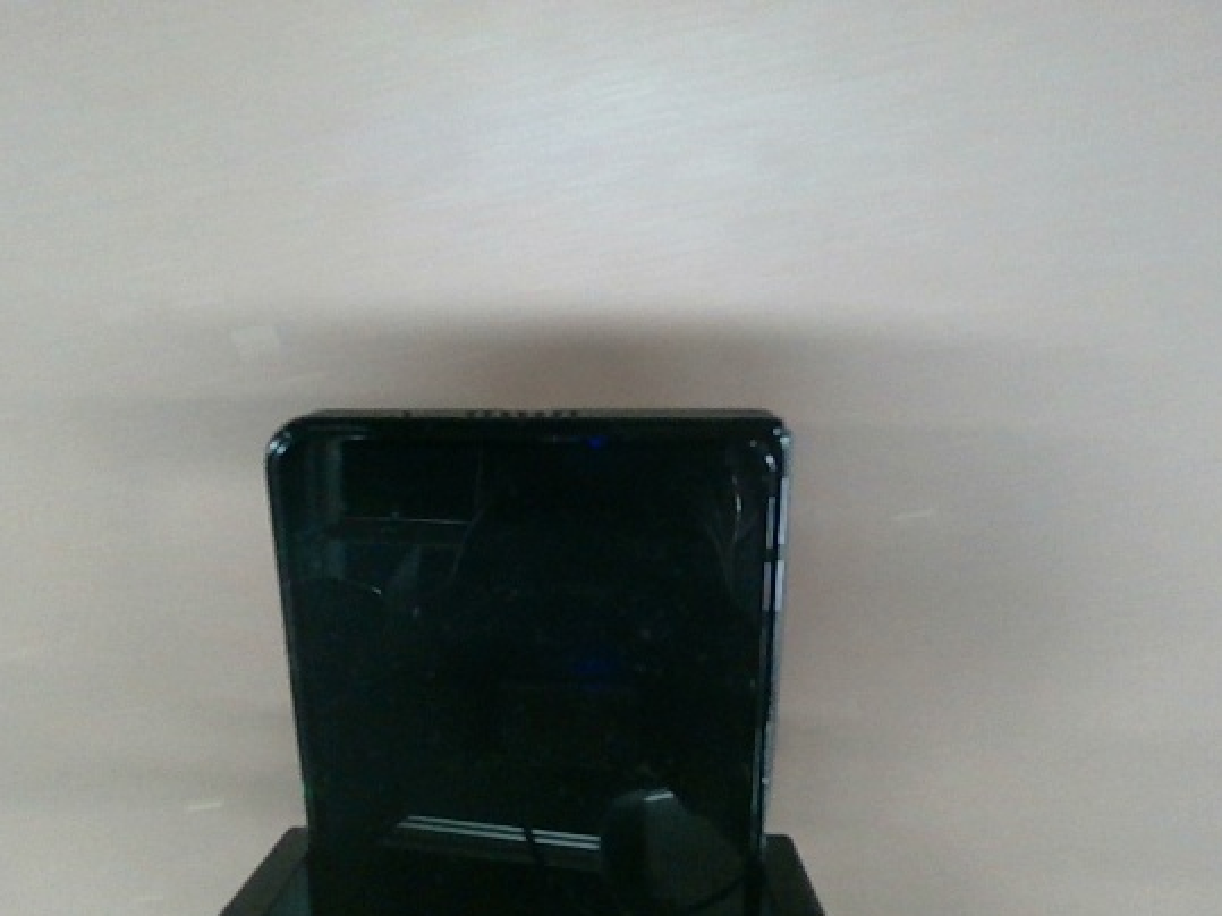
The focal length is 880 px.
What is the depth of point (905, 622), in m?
0.188
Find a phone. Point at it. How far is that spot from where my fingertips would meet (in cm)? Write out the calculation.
Where the fingertips would meet: pixel (546, 867), depth: about 16.4 cm
Phone: pixel (531, 599), depth: about 12.2 cm
Ahead = object depth - fingertip depth = 12.2 - 16.4 = -4.2 cm
Right of the fingertips: about 0.1 cm
Down from the fingertips: about -5.3 cm
Total distance = sqrt(ahead^2 + right^2 + down^2) = sqrt((-4.2)^2 + 0.1^2 + (-5.3)^2) = 6.8 cm
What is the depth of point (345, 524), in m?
0.122
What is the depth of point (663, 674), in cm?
12.4
